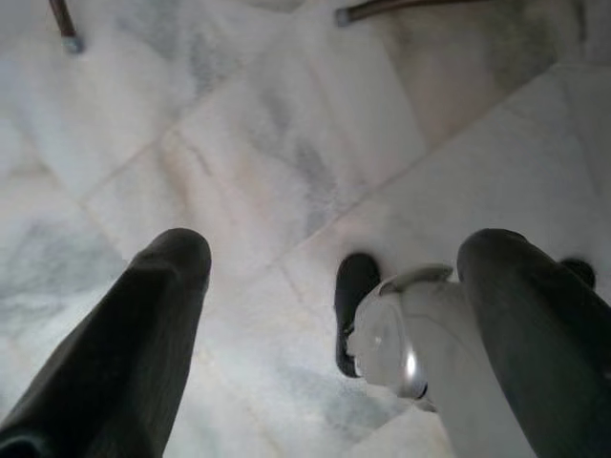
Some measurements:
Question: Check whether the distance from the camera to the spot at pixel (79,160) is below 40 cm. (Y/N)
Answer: N

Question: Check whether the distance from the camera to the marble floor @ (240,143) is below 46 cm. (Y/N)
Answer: N

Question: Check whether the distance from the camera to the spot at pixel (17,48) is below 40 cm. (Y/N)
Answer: N

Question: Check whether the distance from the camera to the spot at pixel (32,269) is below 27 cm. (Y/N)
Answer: N

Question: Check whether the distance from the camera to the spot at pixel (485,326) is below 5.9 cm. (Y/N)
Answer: N

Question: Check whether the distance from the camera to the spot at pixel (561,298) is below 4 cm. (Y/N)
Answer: N

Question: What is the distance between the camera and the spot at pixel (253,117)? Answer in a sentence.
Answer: I'd say 60.5 cm.

